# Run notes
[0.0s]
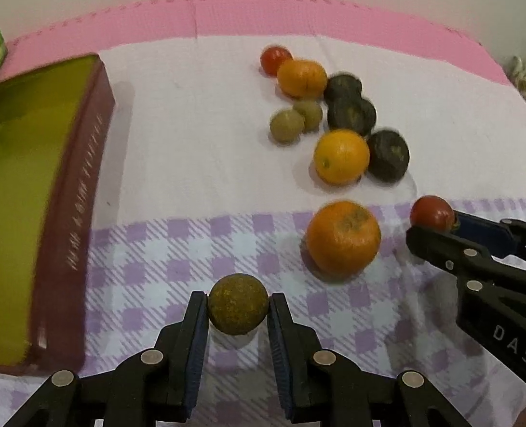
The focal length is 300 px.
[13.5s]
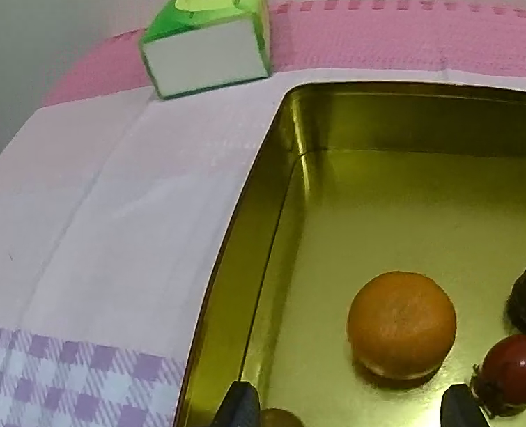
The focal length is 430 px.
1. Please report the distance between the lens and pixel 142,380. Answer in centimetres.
It's roughly 18.2 cm from the lens.
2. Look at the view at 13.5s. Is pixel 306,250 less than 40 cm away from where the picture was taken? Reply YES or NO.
YES
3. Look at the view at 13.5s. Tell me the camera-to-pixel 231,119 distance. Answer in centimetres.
I'd estimate 30.8 cm.
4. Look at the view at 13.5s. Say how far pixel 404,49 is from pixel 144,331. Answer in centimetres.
Straight line: 29.9 cm.
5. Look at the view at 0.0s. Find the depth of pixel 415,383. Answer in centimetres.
It's roughly 6.5 cm from the lens.
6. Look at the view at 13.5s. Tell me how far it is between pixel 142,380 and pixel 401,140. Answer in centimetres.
Close to 18.8 cm.
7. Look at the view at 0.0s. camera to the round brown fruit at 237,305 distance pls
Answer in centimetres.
Roughly 10.8 cm.
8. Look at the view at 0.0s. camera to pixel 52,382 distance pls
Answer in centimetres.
I'd estimate 5.6 cm.
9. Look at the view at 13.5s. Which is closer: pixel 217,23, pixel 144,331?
Pixel 144,331.
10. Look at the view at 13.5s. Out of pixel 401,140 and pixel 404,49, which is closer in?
Pixel 401,140 is closer.
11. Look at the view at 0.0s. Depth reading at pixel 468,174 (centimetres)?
Approximately 22.7 cm.
